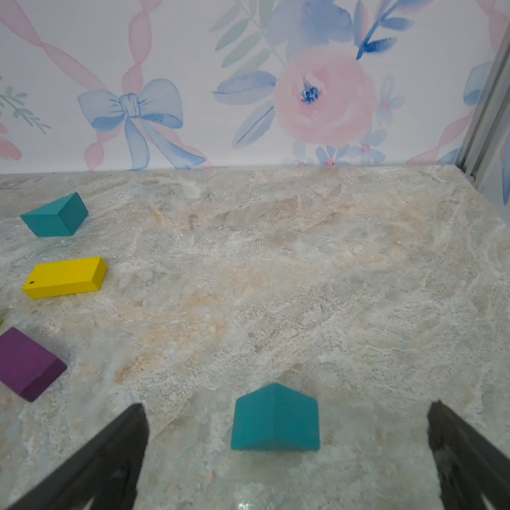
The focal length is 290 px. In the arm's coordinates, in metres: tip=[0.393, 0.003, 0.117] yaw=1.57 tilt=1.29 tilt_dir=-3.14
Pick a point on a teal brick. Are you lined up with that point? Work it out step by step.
Teal brick: pixel (274, 413)
Going straight down, the gripper lands at: (295, 491)
Error right in the image: about -0.012 m
Error up in the image: about 0.030 m
Image right, in the arm's axes = (cos(yaw), sin(yaw)) = (cos(1.57), sin(1.57)) = (0.001, 1.000)
Image up, in the arm's axes = (-sin(yaw), cos(yaw)) = (-1.000, 0.001)
Move = error right * image right + error up * image up = -0.012 * (0.001, 1.000) + 0.030 * (-1.000, 0.001) = (-0.030, -0.012) m
Goal = tip + move = (0.393, 0.003) + (-0.030, -0.012) = (0.363, -0.009) m
Length of the move = sqrt((-0.030)^2 + (-0.012)^2) = 0.032 m
Lined up (within 0.02 m)? 0.032 >= 0.02, so no
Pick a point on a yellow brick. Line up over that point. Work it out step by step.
Yellow brick: pixel (70, 277)
Going straight down, the gripper lands at: (295, 491)
Error right in the image: about -0.206 m
Error up in the image: about 0.143 m
Image right, in the arm's axes = (cos(yaw), sin(yaw)) = (cos(1.57), sin(1.57)) = (0.001, 1.000)
Image up, in the arm's axes = (-sin(yaw), cos(yaw)) = (-1.000, 0.001)
Move = error right * image right + error up * image up = -0.206 * (0.001, 1.000) + 0.143 * (-1.000, 0.001) = (-0.143, -0.206) m
Goal = tip + move = (0.393, 0.003) + (-0.143, -0.206) = (0.250, -0.203) m
Length of the move = sqrt((-0.143)^2 + (-0.206)^2) = 0.251 m
Lined up already (within 0.02 m)? 0.251 >= 0.02, so no
